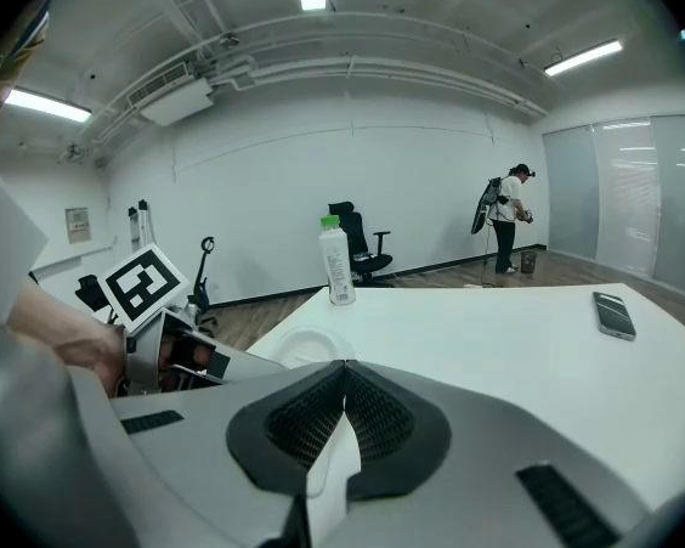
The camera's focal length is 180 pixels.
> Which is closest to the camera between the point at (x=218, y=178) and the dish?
dish
